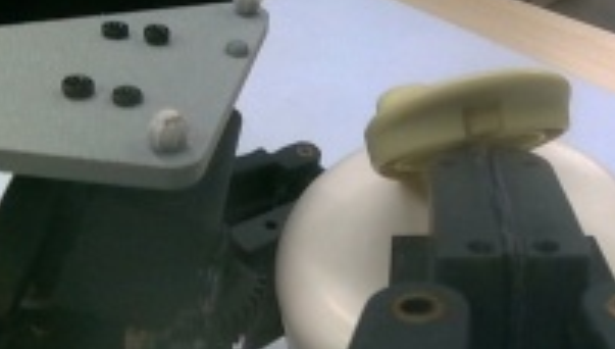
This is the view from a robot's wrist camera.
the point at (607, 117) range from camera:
341 millimetres
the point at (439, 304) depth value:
68 millimetres
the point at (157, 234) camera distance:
112 millimetres
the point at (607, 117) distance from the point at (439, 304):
314 millimetres
